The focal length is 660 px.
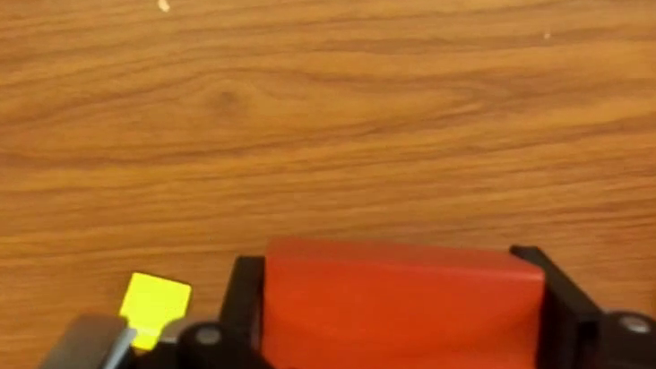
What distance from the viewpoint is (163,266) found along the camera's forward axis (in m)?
0.325

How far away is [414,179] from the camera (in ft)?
1.040

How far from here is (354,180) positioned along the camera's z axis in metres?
0.317

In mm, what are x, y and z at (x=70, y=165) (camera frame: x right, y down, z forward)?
(-126, -9, 313)

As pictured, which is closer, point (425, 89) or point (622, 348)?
point (622, 348)

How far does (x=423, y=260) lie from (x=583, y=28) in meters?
0.200

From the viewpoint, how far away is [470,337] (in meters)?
0.146

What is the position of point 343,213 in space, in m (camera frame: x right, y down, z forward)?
(0.007, 0.014, 0.320)

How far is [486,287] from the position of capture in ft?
0.475

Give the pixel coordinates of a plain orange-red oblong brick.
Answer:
[401,322]

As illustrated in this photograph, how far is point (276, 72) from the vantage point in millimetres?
305

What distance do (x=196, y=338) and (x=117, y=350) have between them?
14 millimetres

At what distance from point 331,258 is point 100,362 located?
5.7 centimetres

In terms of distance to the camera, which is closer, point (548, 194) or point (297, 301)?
point (297, 301)

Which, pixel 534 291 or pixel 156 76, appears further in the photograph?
pixel 156 76

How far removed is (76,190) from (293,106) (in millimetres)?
115

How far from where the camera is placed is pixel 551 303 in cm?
14.3

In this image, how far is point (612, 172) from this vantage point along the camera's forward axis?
319 mm
